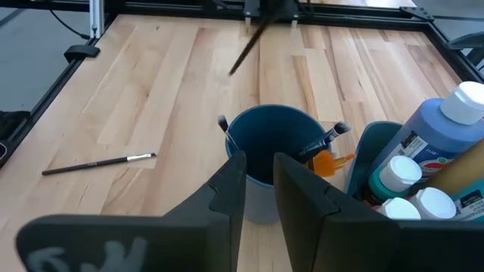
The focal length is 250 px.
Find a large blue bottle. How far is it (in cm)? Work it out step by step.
Pixel: (442, 129)
Opposite edges: (415, 112), (450, 160)
Size in the image = √((450 − 415)² + (160 − 112)²) = 59 px
Real size ≈ 4.9 cm
Depth = focal length × real size ÷ size in the image = 250 × 4.9 ÷ 59 = 20.8 cm
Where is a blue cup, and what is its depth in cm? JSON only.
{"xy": [273, 128], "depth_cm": 23.4}
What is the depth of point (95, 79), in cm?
42.3
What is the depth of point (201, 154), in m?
0.335
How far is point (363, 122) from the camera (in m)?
0.384
